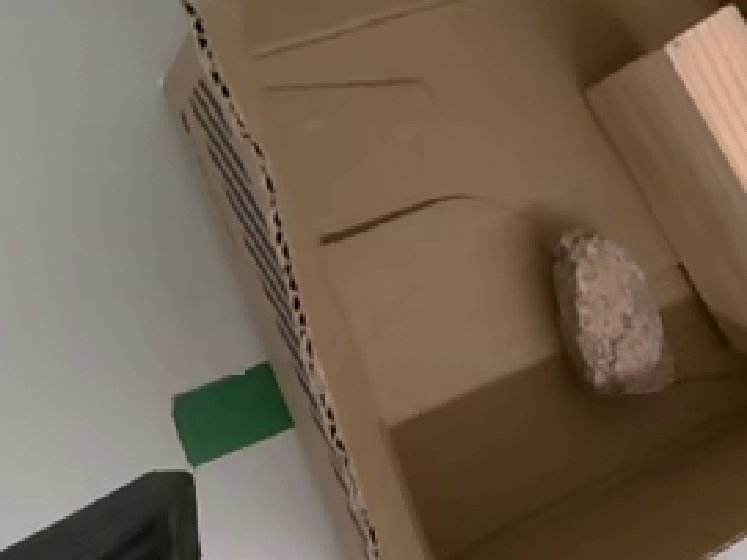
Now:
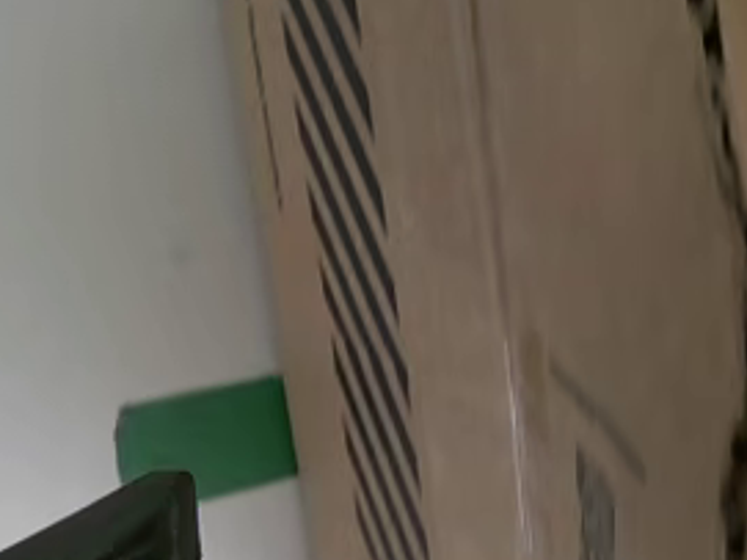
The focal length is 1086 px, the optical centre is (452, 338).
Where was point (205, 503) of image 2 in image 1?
[237, 451]
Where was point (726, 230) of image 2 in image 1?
[242, 151]
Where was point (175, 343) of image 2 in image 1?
[197, 352]
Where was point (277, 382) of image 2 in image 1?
[267, 366]
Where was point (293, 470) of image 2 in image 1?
[291, 423]
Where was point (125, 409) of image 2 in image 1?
[176, 398]
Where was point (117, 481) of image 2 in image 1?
[178, 443]
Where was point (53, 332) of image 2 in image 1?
[122, 357]
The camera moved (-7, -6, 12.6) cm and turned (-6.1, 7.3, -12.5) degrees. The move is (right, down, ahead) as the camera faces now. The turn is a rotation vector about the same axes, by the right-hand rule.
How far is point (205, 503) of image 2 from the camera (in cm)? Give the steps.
Same point in image 1: (237, 451)
Lens distortion: small
With the camera's turn undone = (237, 451) rotated by (6.1, -7.3, 12.5) degrees = (83, 272)
Shift in y = 272 − 503 = -231 px
Pixels from centre = 272 − 338 = -66 px
Depth = (focal length × move down − pixels from centre × move ahead) ÷ shift = (1086 × (-6) − (-66) × 12.6) ÷ (-231) = (-6516 − (-831.6)) ÷ (-231) = -5684.4 ÷ (-231) = 24.6 cm
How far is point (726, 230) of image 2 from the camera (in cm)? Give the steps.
Same point in image 1: (242, 151)
Lens distortion: small
With the camera's turn undone = (242, 151) rotated by (6.1, -7.3, 12.5) degrees = (149, -38)
Shift in x = 149 − 726 = -577 px
Pixels from centre = 149 − 452 = -303 px
Depth = (focal length × move right − pixels from centre × move ahead) ÷ shift = (1086 × (-7) − (-303) × 12.6) ÷ (-577) = (-7602 − (-3817.8)) ÷ (-577) = -3784.2 ÷ (-577) = 6.6 cm
